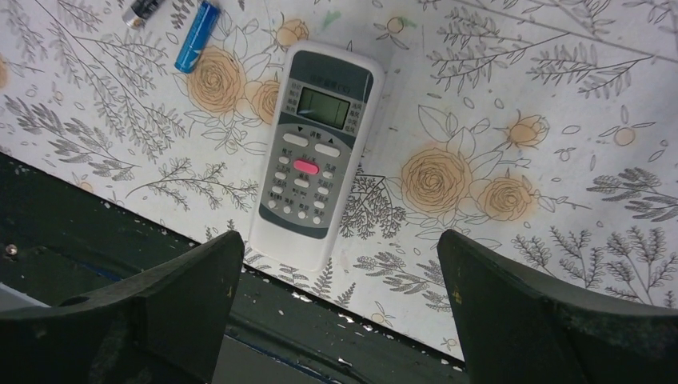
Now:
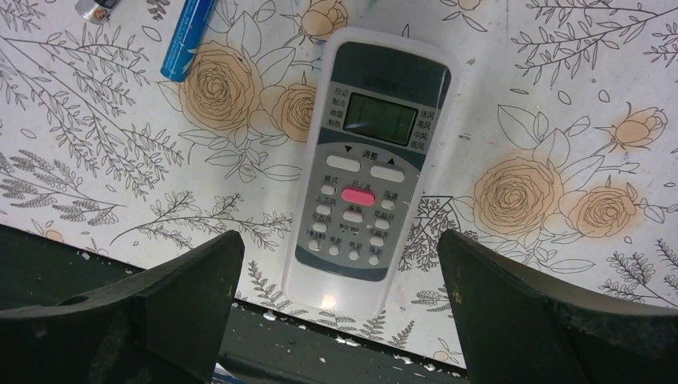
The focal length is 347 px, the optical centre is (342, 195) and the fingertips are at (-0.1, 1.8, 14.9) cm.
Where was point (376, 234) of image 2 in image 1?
[319, 199]
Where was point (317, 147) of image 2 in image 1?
[278, 126]
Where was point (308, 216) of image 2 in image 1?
[269, 180]
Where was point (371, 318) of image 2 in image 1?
[320, 277]
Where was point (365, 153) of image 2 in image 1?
[312, 133]
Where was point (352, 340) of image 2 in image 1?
[305, 296]
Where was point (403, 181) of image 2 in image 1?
[339, 156]
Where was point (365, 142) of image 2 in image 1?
[312, 124]
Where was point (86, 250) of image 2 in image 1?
[108, 201]
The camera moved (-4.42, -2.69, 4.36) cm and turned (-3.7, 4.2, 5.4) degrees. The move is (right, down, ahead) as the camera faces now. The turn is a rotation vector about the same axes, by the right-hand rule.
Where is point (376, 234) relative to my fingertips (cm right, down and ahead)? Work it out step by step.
Match in image 1: (319, 199)
Lens distortion: small
Without the rotation = (319, 199) rotated by (3.7, -4.2, -5.4) degrees = (293, 180)
Shift in x = 293 − 376 = -83 px
Pixels from centre = 293 − 342 = -49 px
Depth = (focal length × move right − pixels from centre × move ahead) / shift = (347 × (-4.42) − (-49) × 4.36) / (-83) = (-1533.74 − (-213.64)) / (-83) = -1320.1 / (-83) = 15.9 cm
Right of the camera = (x − centre x) × depth / focal length = (376 − 342) × 15.9 / 347 = 1.6 cm
Down from the camera = (y − centre y) × depth / focal length = (234 − 195) × 15.9 / 347 = 1.8 cm
From the fingertips = (right, down, depth) − fingertips = (1.6, 1.8, 15.9) − (-0.1, 1.8, 14.9) = (1.7, 0.0, 1.0) cm
Between the fingers? maybe
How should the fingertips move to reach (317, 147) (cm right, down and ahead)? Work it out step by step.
Match in image 1: (278, 126)
Lens distortion: small
Without the rotation = (278, 126) rotated by (3.7, -4.2, -5.4) degrees = (243, 109)
Shift in x = 243 − 317 = -74 px
Pixels from centre = 243 − 342 = -99 px
Depth = (focal length × move right − pixels from centre × move ahead) / shift = (347 × (-4.42) − (-99) × 4.36) / (-74) = (-1533.74 − (-431.64)) / (-74) = -1102.1 / (-74) = 14.9 cm
Right of the camera = (x − centre x) × depth / focal length = (317 − 342) × 14.9 / 347 = -1.1 cm
Down from the camera = (y − centre y) × depth / focal length = (147 − 195) × 14.9 / 347 = -2.1 cm
From the fingertips = (right, down, depth) − fingertips = (-1.1, -2.1, 14.9) − (-0.1, 1.8, 14.9) = (-1.0, -3.9, 0.0) cm
Between the fingers? no
